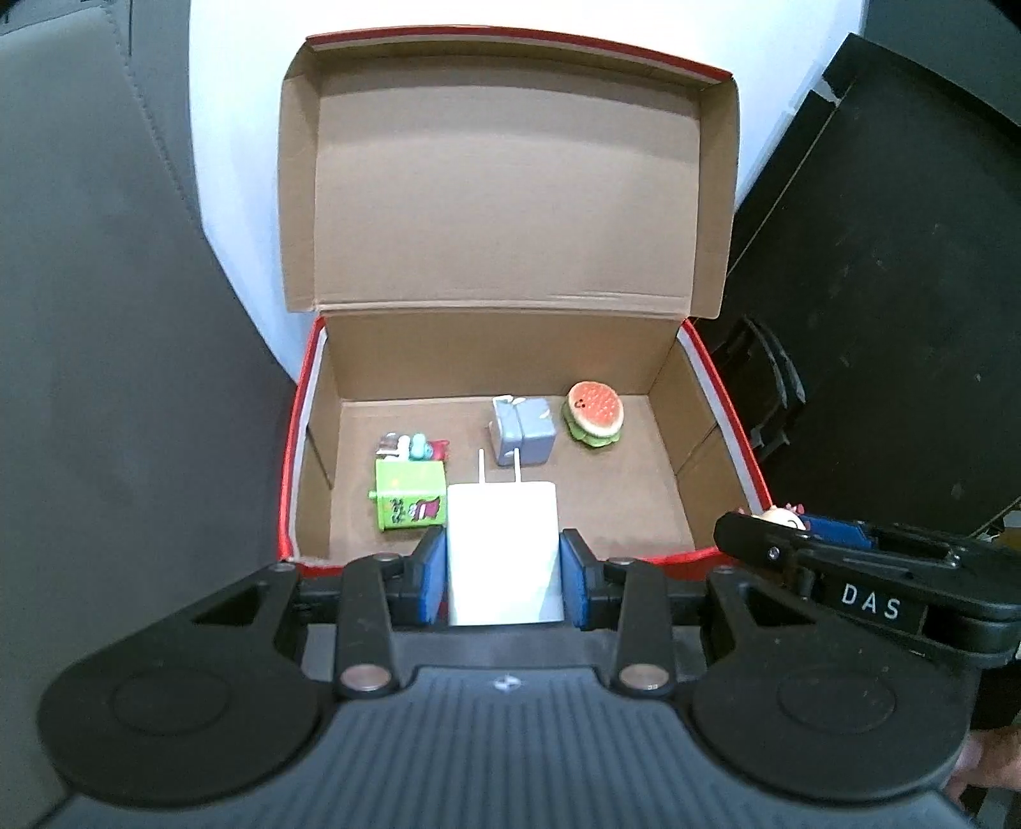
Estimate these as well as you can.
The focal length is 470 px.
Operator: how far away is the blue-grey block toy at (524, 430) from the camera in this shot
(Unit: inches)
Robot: Roughly 15.0in.
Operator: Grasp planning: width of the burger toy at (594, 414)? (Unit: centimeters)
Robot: That'd be about 5.5cm.
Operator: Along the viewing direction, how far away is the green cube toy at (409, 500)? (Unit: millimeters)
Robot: 327mm from the camera.
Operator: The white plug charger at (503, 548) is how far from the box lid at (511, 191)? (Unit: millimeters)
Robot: It's about 283mm.
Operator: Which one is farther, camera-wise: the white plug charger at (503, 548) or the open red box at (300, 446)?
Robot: The open red box is deeper.
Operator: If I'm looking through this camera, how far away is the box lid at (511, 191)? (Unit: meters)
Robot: 0.327m from the camera.
